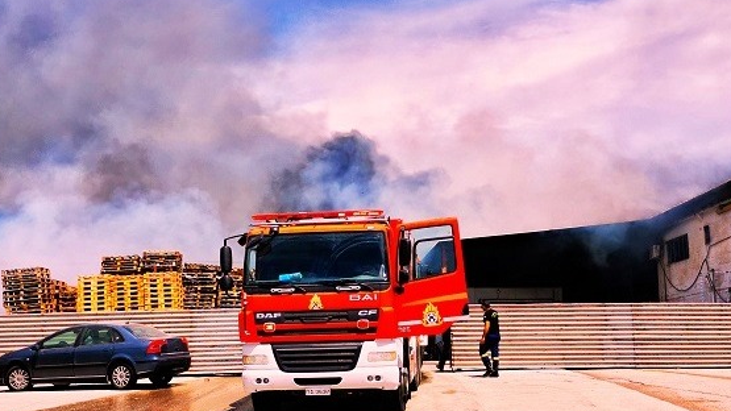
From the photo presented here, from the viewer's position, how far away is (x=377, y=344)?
11966mm

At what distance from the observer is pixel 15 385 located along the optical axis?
781 inches

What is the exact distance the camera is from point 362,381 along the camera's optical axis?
1189cm

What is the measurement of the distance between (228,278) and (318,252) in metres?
1.40

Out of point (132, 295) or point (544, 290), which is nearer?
point (132, 295)

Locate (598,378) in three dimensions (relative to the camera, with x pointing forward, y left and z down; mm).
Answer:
(19698, -4975, 3703)

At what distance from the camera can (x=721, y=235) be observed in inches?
1155

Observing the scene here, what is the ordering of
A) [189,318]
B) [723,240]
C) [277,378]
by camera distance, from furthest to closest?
[723,240] > [189,318] > [277,378]

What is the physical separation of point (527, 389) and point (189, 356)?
25.4 feet

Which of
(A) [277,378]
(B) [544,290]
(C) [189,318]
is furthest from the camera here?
(B) [544,290]

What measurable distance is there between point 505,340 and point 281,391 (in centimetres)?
1257

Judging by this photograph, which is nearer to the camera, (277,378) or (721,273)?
(277,378)

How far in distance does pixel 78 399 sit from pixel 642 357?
14486 mm

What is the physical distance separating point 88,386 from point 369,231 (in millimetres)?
11131

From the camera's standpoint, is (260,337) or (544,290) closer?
(260,337)

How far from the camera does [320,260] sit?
1233cm

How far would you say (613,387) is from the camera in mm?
16850

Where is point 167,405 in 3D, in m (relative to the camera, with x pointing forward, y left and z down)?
(15.31, 3.34, 3.38)

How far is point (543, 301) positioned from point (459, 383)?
76.1 feet

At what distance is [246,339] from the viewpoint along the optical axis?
12.1m

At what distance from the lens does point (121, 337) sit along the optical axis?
62.8ft

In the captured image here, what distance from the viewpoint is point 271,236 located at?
1262 centimetres

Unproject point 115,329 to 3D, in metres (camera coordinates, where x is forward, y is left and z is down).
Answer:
(19.31, 5.35, 2.67)
